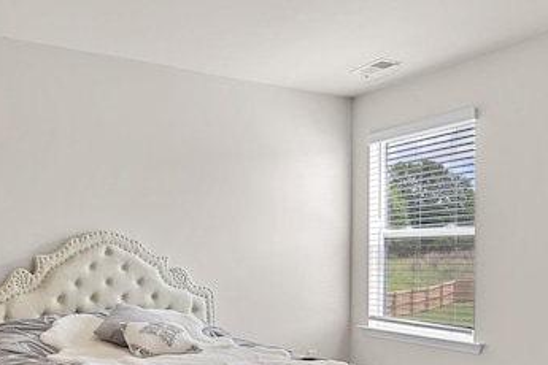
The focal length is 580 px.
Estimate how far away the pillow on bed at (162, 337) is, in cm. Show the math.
Edge pixels: (124, 341), (196, 341)
Real size ≈ 35.7 cm
Size in pixels = 196 - 124 = 72 px
Depth = focal length · real size / size in pixels = 580 · 35.7 / 72 = 287.6 cm
